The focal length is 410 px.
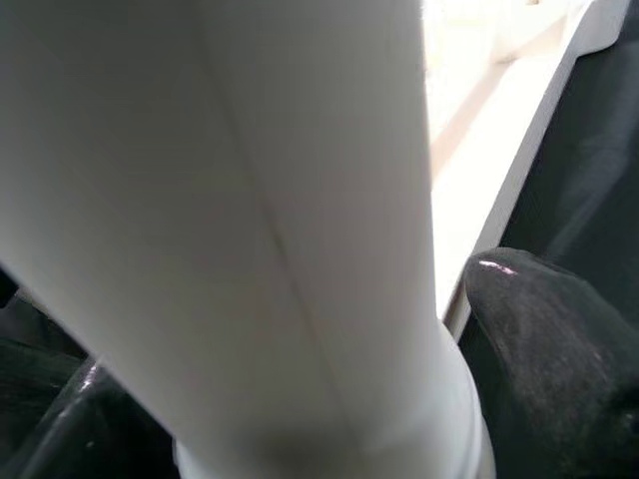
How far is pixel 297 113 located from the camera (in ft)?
0.166

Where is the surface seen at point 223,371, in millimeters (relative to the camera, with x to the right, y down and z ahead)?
(-15, 22, 64)

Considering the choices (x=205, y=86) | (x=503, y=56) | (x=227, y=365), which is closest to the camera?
(x=205, y=86)

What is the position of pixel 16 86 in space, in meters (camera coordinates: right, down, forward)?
(-0.029, -0.014, 0.038)

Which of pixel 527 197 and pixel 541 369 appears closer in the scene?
pixel 541 369

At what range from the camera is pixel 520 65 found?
0.308 m

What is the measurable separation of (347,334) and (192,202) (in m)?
0.036

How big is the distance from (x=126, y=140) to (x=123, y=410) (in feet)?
0.152

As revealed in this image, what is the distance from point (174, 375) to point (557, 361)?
0.061 meters

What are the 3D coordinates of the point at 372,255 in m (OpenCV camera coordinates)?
(0.009, 0.003, 0.065)

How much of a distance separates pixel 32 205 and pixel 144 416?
0.042 metres

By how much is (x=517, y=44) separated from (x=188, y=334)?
1.149ft

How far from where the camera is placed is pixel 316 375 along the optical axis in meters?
0.070

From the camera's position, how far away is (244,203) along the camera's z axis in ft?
0.170

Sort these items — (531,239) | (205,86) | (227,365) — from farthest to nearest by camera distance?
1. (531,239)
2. (227,365)
3. (205,86)

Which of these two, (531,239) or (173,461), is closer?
(173,461)

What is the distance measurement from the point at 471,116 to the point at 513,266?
0.232 meters

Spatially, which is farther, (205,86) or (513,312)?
(513,312)

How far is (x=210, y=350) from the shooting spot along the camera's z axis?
62 mm

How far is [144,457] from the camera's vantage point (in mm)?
66

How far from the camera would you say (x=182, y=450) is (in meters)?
0.071

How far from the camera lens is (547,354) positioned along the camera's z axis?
66 millimetres

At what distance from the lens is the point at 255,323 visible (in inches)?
2.42
